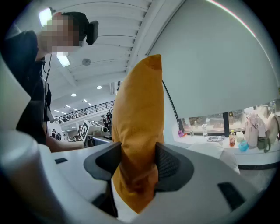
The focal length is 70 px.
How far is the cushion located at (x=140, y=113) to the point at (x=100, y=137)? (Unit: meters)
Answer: ~0.191 meters.
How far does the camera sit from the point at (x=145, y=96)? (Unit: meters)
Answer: ~0.086 meters.
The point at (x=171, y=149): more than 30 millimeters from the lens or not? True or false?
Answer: True.
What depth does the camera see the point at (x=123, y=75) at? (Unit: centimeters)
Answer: ~243.4 centimeters.
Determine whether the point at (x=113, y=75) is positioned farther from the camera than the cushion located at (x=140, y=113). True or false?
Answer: True.
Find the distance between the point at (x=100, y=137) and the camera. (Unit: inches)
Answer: ~7.7 inches.
